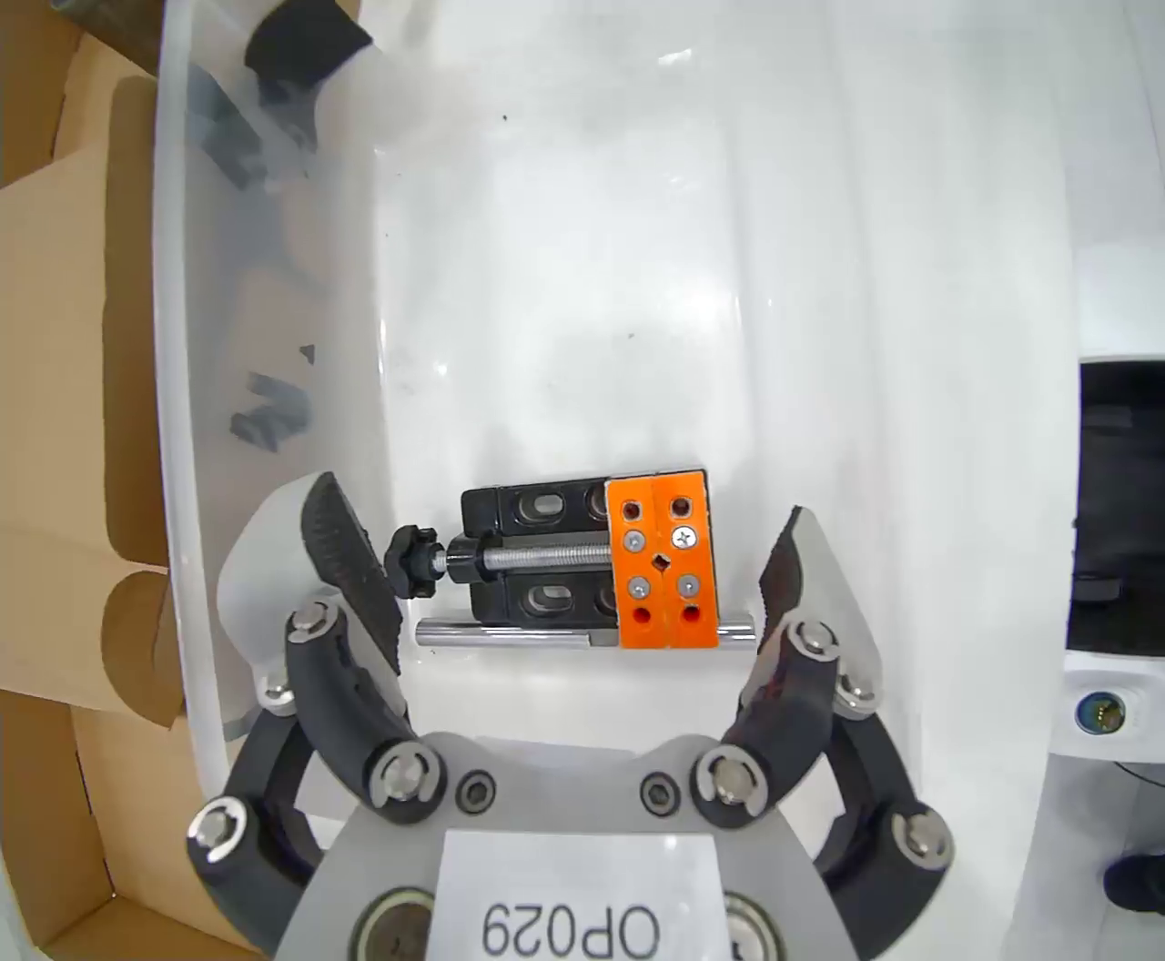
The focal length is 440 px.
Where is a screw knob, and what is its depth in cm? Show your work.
Location: (410, 560)
Edges: (412, 525), (416, 597)
Size in the image = sqrt((416 - 412)**2 + (597 - 525)**2) = 72 px
True size ~ 3.2 cm
Depth = focal length * true size / size in the image = 440 * 3.2 / 72 = 19.6 cm
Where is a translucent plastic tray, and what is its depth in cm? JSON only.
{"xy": [174, 364], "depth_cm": 13.6}
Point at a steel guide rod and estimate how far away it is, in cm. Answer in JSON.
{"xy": [510, 632], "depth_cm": 19.3}
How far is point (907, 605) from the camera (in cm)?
16.3
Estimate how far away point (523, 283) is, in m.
0.20
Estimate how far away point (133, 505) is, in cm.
14.3
